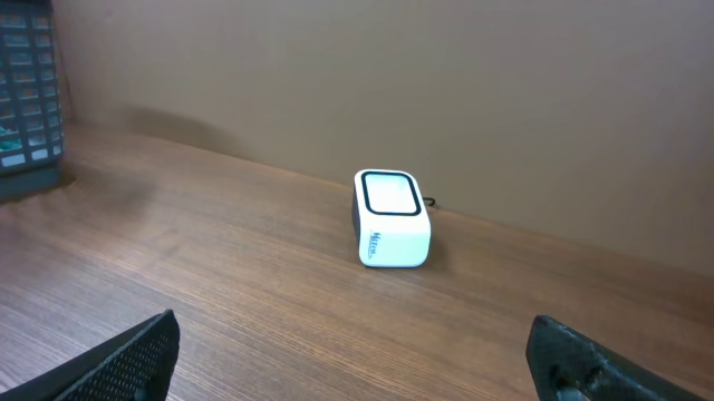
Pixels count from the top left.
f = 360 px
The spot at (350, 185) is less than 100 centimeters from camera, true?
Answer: Yes
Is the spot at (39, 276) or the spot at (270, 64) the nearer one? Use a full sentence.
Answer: In the comparison between the spot at (39, 276) and the spot at (270, 64), the closer to the camera is the spot at (39, 276).
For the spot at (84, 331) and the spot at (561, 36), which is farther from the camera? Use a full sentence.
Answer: Of the pair the spot at (84, 331) and the spot at (561, 36), the one farther out is the spot at (561, 36).
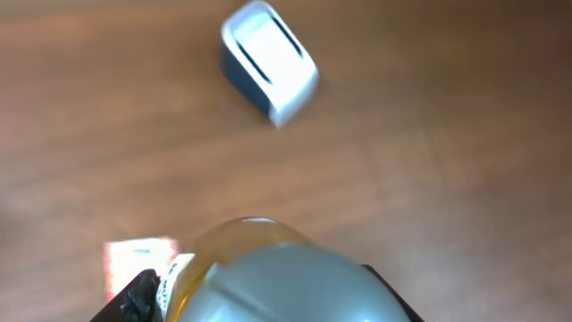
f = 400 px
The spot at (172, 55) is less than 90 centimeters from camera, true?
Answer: Yes
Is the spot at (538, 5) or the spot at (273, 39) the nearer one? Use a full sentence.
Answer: In the comparison between the spot at (538, 5) and the spot at (273, 39), the closer to the camera is the spot at (273, 39).
